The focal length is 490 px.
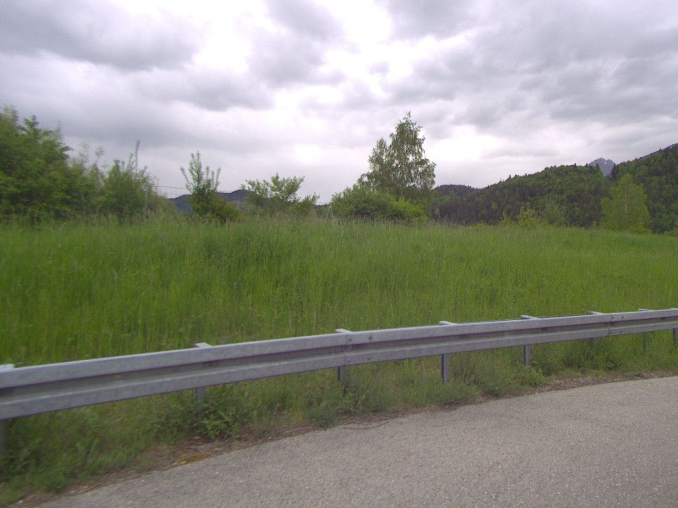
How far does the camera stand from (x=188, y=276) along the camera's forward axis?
23.1ft

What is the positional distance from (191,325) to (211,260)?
1.76 m

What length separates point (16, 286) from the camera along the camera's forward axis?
6248 millimetres

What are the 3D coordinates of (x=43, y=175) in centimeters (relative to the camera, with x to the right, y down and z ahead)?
(-691, -180, 1211)

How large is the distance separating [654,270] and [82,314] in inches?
547

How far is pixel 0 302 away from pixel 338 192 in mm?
17647

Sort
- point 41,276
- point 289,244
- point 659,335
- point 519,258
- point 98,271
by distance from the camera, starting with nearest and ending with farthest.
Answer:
point 41,276
point 98,271
point 659,335
point 289,244
point 519,258

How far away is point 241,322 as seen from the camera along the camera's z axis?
651 cm

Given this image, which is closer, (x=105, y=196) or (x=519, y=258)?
(x=519, y=258)

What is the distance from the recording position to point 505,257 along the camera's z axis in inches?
442

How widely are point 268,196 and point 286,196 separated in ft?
2.96

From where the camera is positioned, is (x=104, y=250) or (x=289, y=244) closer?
(x=104, y=250)

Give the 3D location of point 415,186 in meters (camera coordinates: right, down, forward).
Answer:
(6.65, -5.62, 41.32)

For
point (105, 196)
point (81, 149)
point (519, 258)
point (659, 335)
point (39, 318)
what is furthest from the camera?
point (81, 149)

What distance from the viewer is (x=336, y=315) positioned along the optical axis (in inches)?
295

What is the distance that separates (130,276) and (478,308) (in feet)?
17.8

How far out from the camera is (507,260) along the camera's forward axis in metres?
11.2

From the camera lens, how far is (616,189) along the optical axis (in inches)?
2191

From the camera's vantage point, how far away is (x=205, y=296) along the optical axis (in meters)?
7.40

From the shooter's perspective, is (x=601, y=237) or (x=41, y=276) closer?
(x=41, y=276)

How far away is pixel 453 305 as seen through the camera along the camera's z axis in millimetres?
8030

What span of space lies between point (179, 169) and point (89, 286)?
863 cm

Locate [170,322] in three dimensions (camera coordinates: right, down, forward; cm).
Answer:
(-211, 84, 636)
